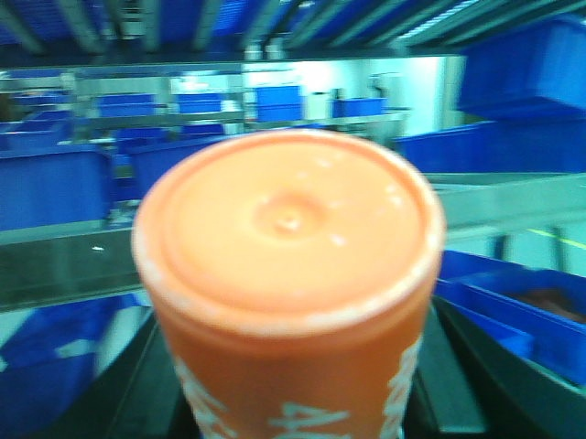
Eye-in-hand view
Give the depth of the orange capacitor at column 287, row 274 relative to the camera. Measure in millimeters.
approximately 69 millimeters

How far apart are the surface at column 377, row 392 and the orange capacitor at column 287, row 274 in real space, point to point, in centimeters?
approximately 2.5 centimeters

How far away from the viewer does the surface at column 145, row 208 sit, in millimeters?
approximately 81 millimeters

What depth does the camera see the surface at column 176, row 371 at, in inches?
approximately 3.5 inches

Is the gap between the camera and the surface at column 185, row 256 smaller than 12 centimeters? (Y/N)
Y

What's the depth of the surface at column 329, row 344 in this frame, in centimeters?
approximately 6.5 centimeters

